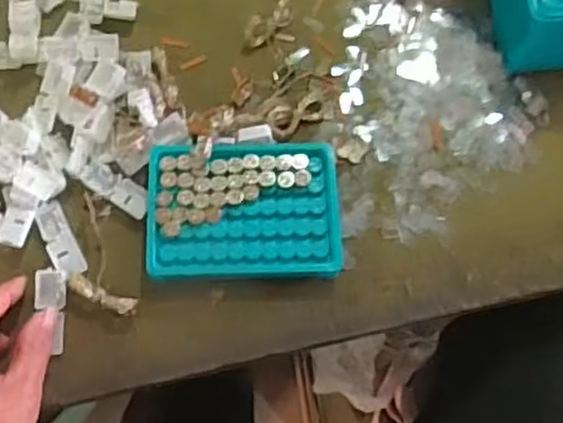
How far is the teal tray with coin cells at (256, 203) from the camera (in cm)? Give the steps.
Endpoints: (145, 216), (342, 216)
True size ≈ 13.7 cm
Size in pixels = 342 - 145 = 197 px
Focal length ≈ 690 px
Distance = focal length × true size / size in pixels = 690 × 13.7 / 197 = 48.0 cm
